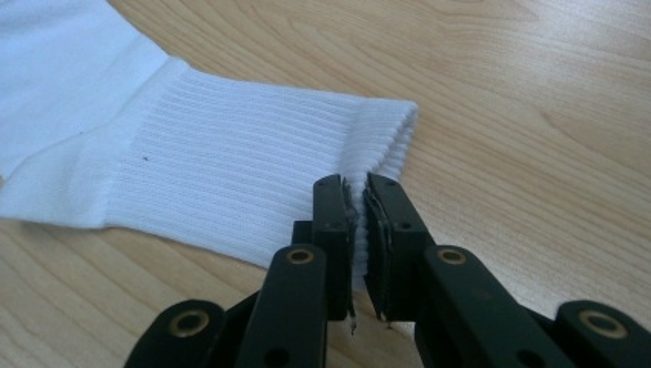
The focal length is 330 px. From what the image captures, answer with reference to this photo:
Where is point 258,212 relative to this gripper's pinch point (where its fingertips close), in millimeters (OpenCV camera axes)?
(-32, 4, 6)

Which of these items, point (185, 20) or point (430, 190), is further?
point (185, 20)

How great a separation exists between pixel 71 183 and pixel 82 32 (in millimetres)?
79

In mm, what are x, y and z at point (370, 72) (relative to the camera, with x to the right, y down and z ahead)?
(20, -47, 142)

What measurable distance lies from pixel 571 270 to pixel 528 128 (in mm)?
53

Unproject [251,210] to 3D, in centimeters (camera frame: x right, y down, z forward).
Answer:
(-2.6, 1.0, 11.8)

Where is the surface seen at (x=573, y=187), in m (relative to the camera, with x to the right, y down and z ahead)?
(0.087, 0.001, 0.116)

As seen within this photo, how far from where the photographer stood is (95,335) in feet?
0.35

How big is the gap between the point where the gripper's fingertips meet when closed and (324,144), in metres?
0.02

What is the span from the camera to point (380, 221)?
7.8 cm

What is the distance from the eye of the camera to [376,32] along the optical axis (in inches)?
5.95

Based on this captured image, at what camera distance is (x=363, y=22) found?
0.15 meters

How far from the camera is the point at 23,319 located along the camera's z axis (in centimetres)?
11.1

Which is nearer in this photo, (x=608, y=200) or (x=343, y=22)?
(x=608, y=200)

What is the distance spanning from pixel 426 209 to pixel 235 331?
78mm

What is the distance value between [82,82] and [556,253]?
19.8 centimetres

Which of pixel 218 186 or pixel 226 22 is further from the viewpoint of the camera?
pixel 226 22

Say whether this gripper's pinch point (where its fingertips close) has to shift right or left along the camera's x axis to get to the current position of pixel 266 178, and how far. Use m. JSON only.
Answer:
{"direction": "left", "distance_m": 0.030}

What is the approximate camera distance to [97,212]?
0.12 meters

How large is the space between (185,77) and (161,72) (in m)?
0.01

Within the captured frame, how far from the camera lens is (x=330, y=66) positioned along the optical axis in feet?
0.48

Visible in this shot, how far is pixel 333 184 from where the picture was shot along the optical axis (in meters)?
0.09

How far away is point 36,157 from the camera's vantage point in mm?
129

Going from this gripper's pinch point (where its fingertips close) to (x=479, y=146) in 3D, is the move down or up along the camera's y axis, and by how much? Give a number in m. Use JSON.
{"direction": "up", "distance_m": 0.021}

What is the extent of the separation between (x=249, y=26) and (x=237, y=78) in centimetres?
3.1
